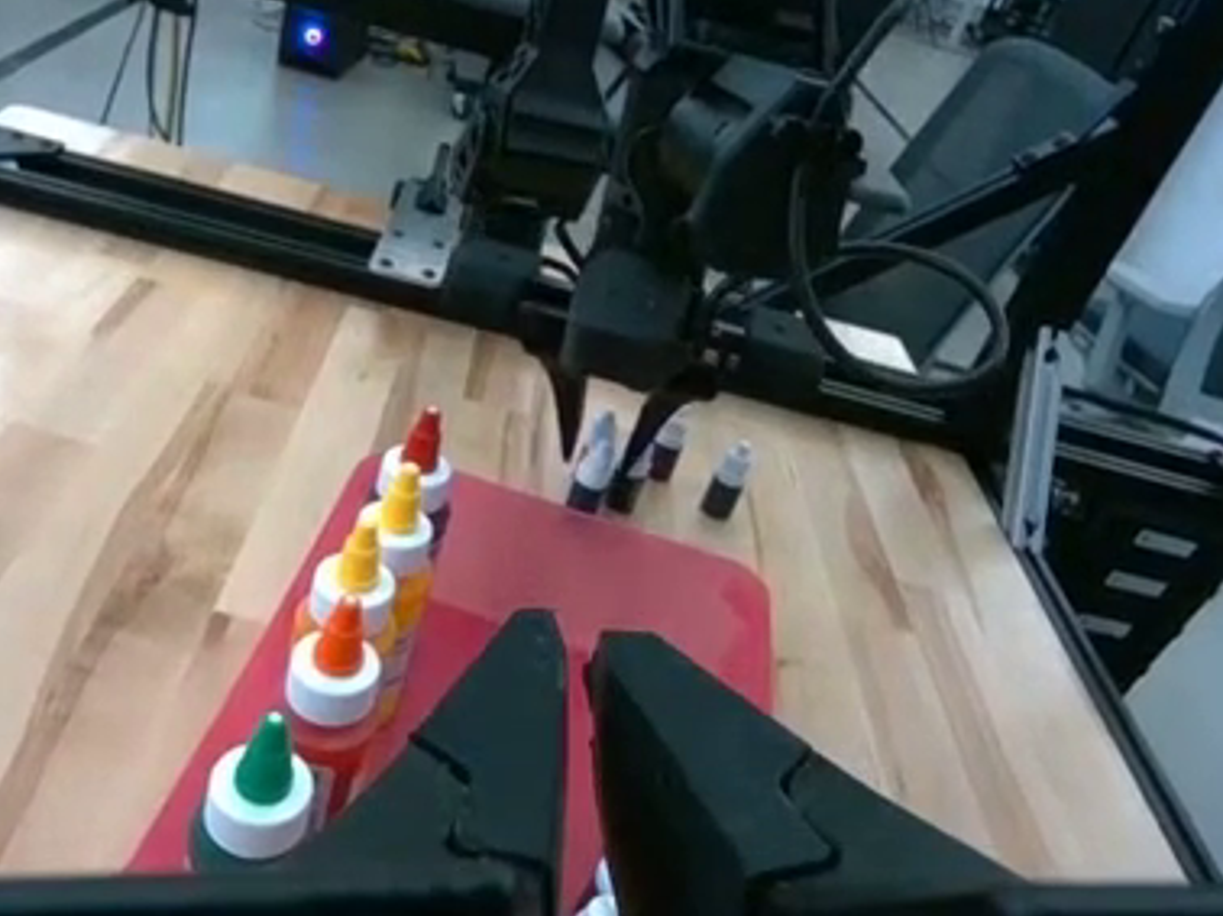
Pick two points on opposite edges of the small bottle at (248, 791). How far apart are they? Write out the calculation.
True span ≈ 2.6 cm
Endpoints: (208, 791), (312, 791)
Span in pixels = 312 − 208 = 104 px
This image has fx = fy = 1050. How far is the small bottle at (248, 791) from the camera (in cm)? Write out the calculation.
Depth = focal length × true span / span in pixels = 1050 × 2.6 / 104 = 26.2 cm
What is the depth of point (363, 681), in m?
0.31
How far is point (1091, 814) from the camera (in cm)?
48.4
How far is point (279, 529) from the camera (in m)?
0.51
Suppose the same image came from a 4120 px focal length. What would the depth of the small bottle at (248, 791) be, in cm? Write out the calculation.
Depth = focal length × true span / span in pixels = 4120 × 2.6 / 104 = 103.0 cm
